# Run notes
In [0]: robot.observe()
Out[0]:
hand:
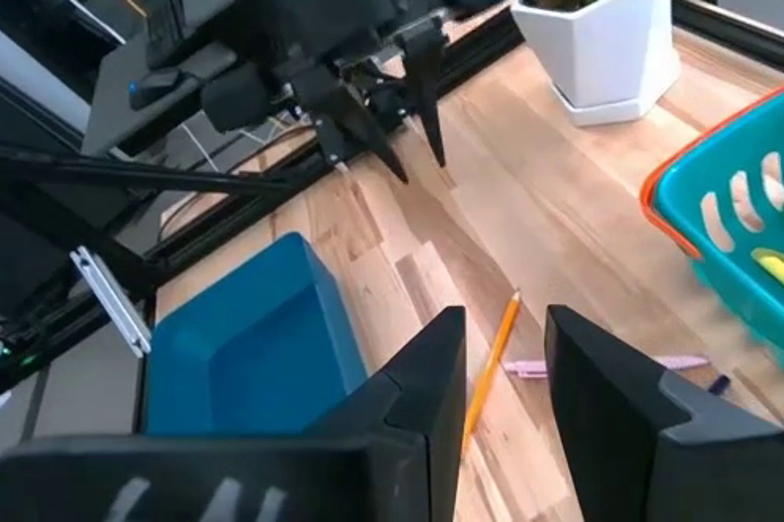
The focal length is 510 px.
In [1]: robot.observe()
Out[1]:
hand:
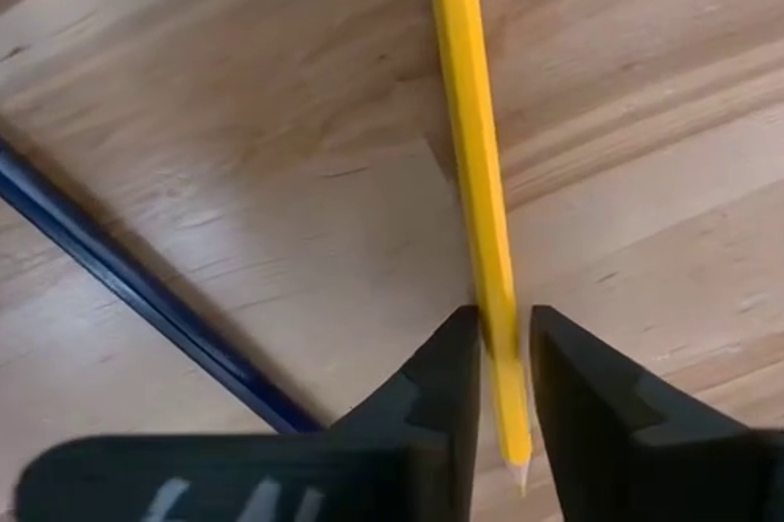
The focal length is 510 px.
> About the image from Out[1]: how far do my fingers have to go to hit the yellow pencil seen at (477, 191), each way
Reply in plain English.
The three-part move needed to put the fingertips on the yellow pencil seen at (477, 191) is 1 cm left, 3 cm up and 0 cm back.
